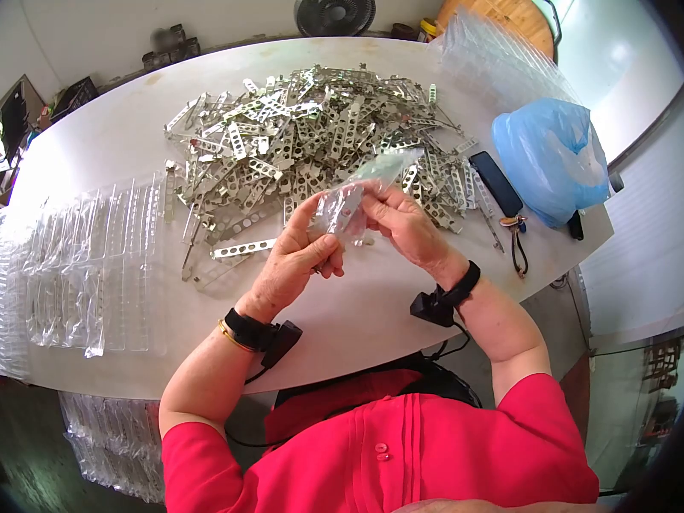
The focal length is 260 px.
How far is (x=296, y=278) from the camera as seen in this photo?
30.8 cm

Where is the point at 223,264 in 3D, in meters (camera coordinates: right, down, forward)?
(-0.186, 0.014, 0.386)

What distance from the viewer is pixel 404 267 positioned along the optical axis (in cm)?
43.1

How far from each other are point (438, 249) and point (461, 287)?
6.3 cm

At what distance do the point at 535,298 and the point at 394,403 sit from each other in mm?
1455

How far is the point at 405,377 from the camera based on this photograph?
0.437 m

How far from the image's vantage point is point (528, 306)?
1.182 m

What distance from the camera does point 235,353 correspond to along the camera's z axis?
29.6 centimetres

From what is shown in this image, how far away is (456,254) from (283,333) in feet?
0.813

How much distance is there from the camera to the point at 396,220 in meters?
0.307

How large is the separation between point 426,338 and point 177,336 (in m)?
0.403

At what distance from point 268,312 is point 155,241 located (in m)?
0.262

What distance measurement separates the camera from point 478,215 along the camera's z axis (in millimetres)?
480

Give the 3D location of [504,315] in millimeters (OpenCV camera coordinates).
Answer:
(224, 83, 303)

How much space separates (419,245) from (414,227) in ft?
0.077

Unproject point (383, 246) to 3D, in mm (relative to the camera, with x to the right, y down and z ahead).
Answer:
(69, -16, 435)

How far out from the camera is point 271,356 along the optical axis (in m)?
0.332

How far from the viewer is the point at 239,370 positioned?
0.302 meters
